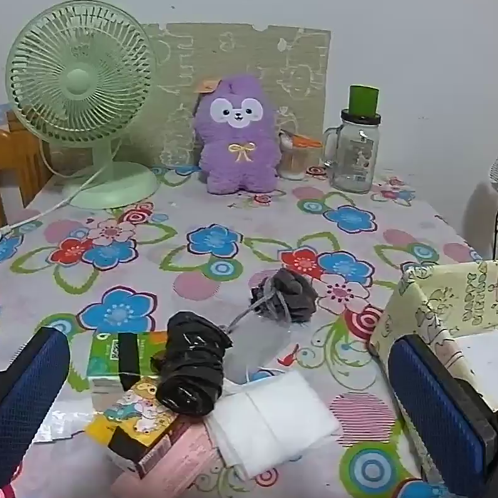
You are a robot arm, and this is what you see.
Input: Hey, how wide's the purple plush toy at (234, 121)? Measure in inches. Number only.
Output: 5.1
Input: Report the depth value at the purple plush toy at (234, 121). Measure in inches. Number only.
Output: 25.2
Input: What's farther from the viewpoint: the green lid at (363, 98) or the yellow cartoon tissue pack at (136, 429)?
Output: green lid
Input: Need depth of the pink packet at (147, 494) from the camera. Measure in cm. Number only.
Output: 20.9
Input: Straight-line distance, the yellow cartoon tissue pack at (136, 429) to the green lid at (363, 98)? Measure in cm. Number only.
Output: 59.0
